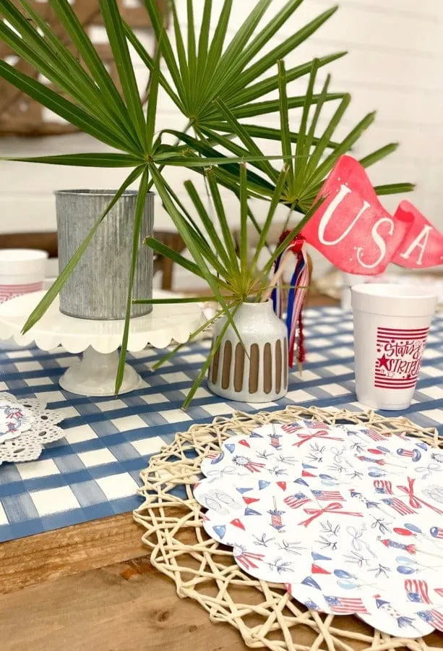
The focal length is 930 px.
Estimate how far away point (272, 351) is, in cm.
103.6
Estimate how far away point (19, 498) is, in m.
0.817
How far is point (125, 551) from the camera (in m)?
0.765
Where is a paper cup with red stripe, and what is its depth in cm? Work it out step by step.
Location: (389, 341)
Edges: (384, 408), (395, 285)
Span in pixels = √((395 - 384)² + (408 - 285)²) = 123 px
True span ≈ 13.5 cm
Distance from the camera = focal length · true span / span in pixels = 930 · 13.5 / 123 = 102.1 cm
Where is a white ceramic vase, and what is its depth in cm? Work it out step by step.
Location: (256, 359)
Edges: (242, 401), (261, 303)
Span in pixels = √((261 - 242)² + (401 - 303)²) = 100 px
True span ≈ 11.2 cm
Distance from the camera = focal length · true span / span in pixels = 930 · 11.2 / 100 = 104.2 cm
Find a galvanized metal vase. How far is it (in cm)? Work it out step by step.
Location: (102, 253)
Edges: (96, 191), (109, 318)
Span in pixels = √((109 - 96)² + (318 - 191)²) = 128 px
True span ≈ 13.8 cm
Distance from the camera = focal length · true span / span in pixels = 930 · 13.8 / 128 = 100.3 cm
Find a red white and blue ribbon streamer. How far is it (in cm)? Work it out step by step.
Location: (293, 298)
Edges: (287, 231), (292, 366)
Span in pixels = √((292 - 287)² + (366 - 231)²) = 135 px
True span ≈ 15.9 cm
Distance from the camera = focal length · true span / span in pixels = 930 · 15.9 / 135 = 109.5 cm
